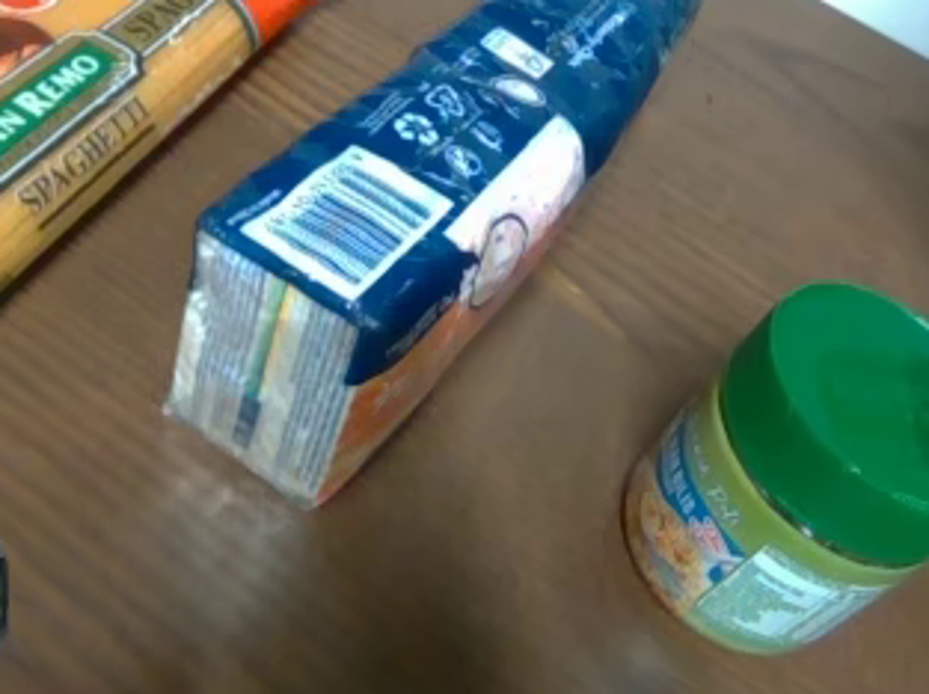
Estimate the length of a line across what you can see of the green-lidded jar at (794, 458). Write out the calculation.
True size ≈ 5.9 cm
Endpoints: (719, 384), (906, 570)
Size in pixels = √((906 - 719)² + (570 - 384)²) = 264 px
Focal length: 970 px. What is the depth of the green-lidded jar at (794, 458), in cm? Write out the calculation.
Distance = focal length × true size / size in pixels = 970 × 5.9 / 264 = 21.7 cm
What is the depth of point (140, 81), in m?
0.299
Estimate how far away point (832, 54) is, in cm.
53.6
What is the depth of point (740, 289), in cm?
37.1
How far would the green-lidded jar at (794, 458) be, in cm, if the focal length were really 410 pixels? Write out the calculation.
Distance = focal length × true size / size in pixels = 410 × 5.9 / 264 = 9.2 cm
